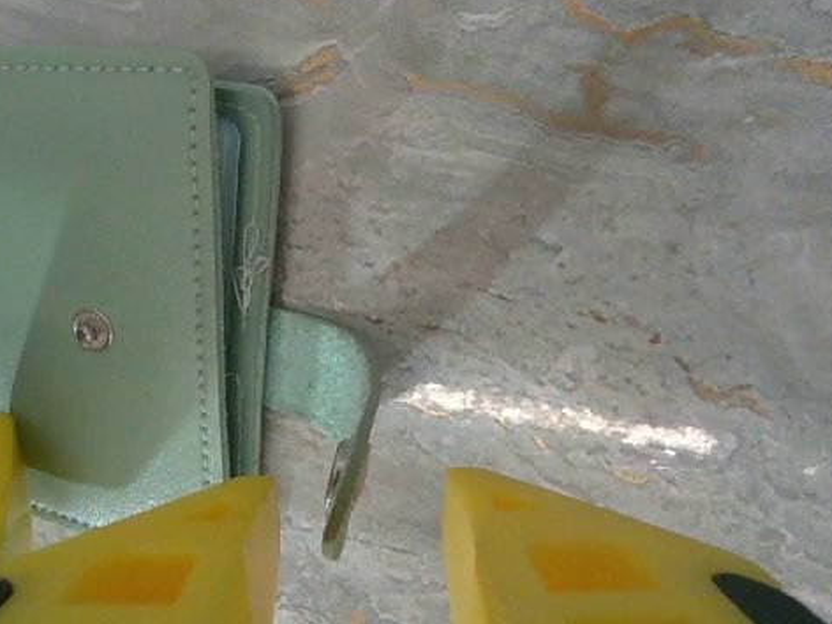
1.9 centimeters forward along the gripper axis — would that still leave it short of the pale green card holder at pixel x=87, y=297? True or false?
true
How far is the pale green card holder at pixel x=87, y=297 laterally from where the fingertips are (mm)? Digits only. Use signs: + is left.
53
